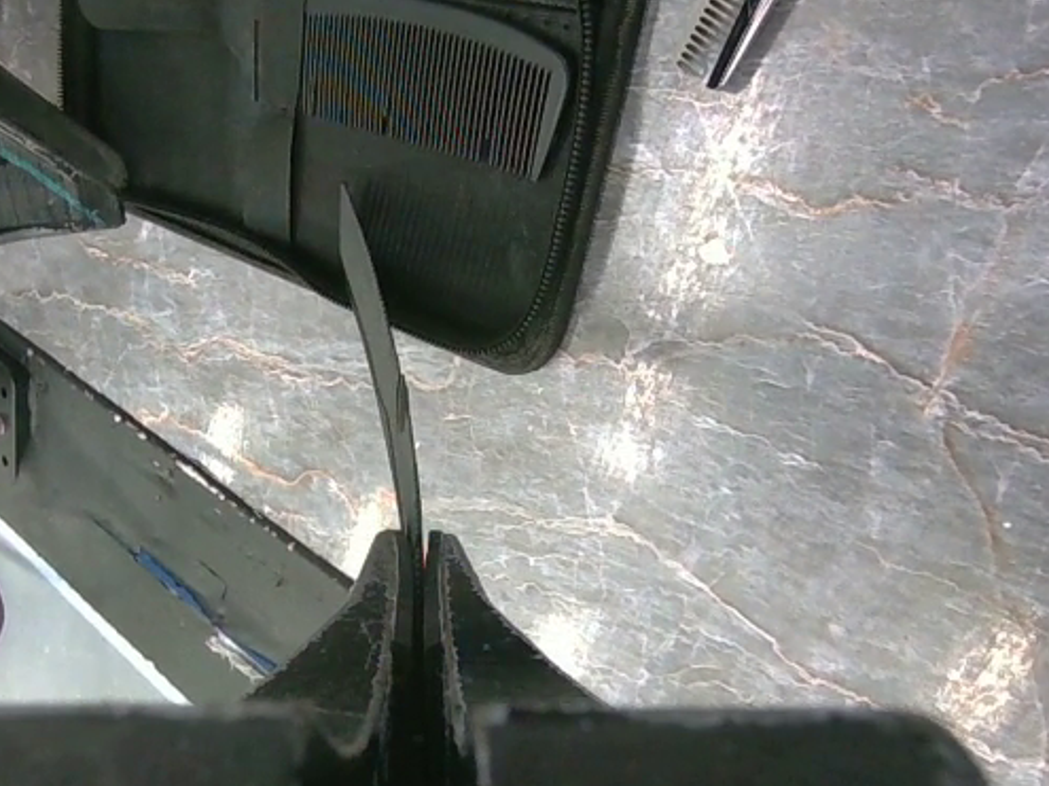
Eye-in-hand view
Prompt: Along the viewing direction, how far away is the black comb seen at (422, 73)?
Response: 0.215m

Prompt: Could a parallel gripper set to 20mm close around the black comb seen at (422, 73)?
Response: No

